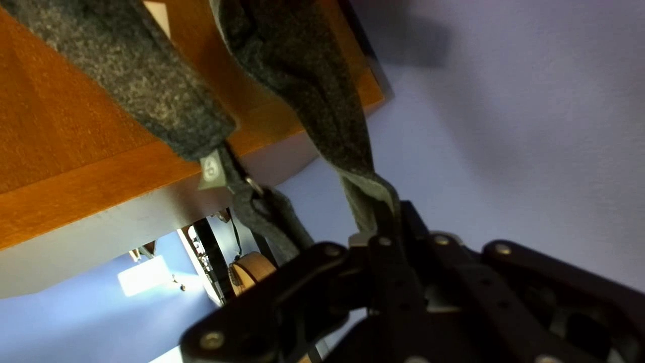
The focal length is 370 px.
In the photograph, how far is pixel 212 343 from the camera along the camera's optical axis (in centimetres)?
8.3

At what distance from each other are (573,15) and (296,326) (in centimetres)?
24.4

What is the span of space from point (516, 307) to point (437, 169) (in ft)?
0.93

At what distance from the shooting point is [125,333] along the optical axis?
3004 mm

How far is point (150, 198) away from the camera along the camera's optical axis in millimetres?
278

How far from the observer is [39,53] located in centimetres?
24.2

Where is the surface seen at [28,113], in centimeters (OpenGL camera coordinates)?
(-18.9, 4.5, -23.6)

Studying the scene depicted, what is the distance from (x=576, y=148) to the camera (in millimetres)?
250

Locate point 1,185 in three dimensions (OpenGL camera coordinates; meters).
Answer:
(-0.196, -0.001, -0.224)

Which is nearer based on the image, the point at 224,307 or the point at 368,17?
the point at 224,307

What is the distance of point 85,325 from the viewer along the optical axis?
2.88 meters

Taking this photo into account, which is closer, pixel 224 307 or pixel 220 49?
pixel 224 307

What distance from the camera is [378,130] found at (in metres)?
0.41

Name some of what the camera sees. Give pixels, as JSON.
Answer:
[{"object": "hat", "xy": [327, 96]}]

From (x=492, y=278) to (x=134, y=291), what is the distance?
3.49 metres

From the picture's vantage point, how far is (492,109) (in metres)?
0.29

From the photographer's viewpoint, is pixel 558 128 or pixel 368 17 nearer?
pixel 558 128

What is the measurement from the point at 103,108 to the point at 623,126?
33.3 cm
